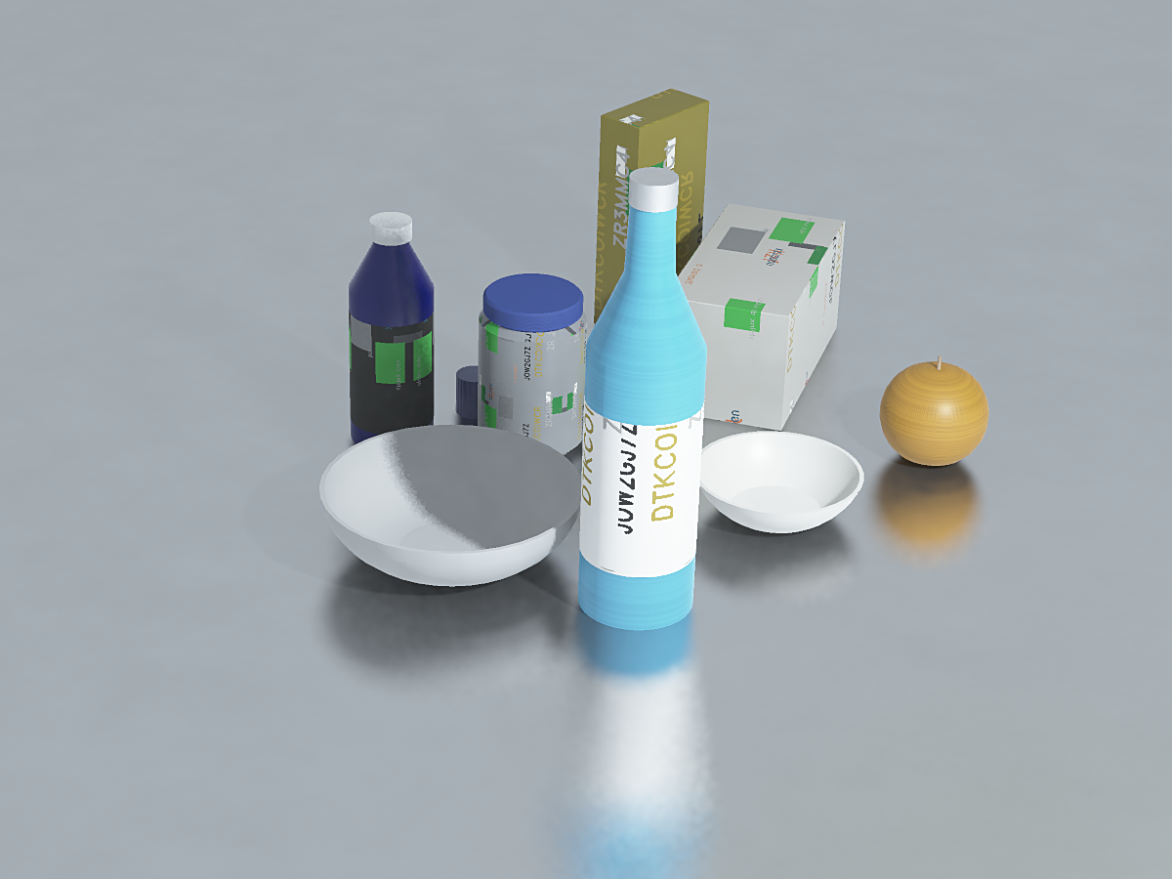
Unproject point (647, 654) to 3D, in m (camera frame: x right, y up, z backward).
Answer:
(0.039, -0.137, -1.690)

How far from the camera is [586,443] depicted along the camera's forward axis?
1.680m

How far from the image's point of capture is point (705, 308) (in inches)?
76.26

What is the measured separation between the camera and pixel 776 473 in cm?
188.7

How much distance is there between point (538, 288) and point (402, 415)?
13.4 cm

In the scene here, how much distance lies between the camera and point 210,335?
207.8 cm

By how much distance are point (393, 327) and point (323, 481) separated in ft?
0.489

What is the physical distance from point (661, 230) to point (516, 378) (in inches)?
11.60

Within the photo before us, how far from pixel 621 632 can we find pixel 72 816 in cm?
38.2

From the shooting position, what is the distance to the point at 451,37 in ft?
8.857

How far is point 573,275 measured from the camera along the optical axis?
2.197 metres

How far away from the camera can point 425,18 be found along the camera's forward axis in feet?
9.022

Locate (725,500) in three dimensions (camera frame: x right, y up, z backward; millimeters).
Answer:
(95, -42, -1802)

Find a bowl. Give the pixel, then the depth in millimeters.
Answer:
(451,502), 1839 millimeters

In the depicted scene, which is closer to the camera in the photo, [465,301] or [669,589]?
[669,589]

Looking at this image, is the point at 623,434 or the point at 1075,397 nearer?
the point at 623,434

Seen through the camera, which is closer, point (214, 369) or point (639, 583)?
point (639, 583)

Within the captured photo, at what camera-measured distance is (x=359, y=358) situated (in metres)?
1.890
